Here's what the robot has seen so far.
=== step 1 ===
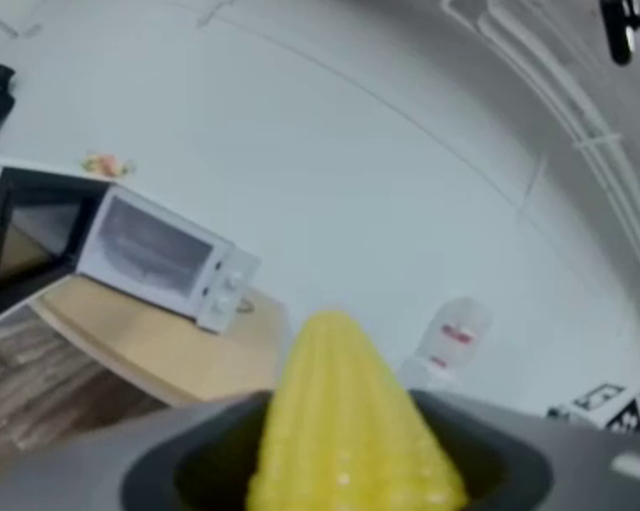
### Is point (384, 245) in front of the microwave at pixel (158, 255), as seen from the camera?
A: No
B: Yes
A

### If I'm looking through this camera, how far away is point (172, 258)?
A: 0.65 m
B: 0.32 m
A

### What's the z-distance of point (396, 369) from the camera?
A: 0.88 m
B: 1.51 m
B

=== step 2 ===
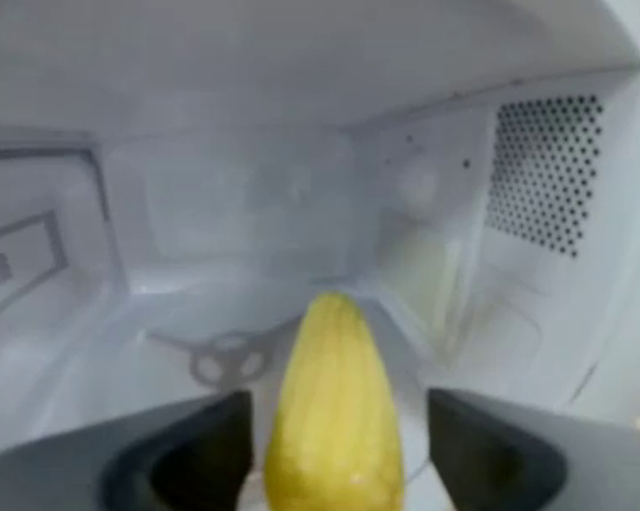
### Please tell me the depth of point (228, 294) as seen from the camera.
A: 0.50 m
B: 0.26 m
B

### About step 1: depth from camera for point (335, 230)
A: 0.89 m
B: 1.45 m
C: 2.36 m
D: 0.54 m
B

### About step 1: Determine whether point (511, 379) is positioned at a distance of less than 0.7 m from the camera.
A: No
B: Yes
A

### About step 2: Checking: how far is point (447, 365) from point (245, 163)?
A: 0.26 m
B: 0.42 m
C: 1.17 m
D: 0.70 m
A

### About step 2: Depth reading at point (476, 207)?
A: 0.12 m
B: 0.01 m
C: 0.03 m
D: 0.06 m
A

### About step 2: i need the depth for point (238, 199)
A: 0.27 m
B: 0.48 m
A

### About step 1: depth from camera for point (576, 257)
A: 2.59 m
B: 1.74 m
B

